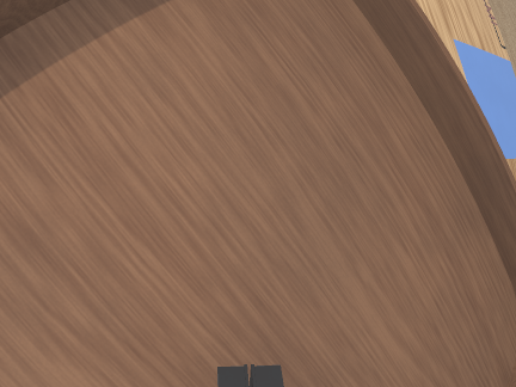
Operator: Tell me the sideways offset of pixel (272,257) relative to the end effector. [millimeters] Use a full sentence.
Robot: With respect to the gripper tips, the lateral displacement of pixel (272,257) is 11 mm right.
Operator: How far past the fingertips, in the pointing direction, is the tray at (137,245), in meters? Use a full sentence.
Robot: The gripper's remaining advance to be level with the tray at (137,245) is 0.029 m.
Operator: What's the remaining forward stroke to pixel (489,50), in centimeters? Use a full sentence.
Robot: To be level with pixel (489,50), the gripper must still advance 20.6 cm.
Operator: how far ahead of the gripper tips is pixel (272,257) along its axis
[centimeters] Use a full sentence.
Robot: The along-axis distance from the fingertips to pixel (272,257) works out to 4.3 cm.
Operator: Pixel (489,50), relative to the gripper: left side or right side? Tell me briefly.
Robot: Pixel (489,50) lies to the gripper's right.
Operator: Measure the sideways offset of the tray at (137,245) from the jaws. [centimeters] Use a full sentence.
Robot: The side offset from the fingertips to the tray at (137,245) works out to 3.0 cm left.
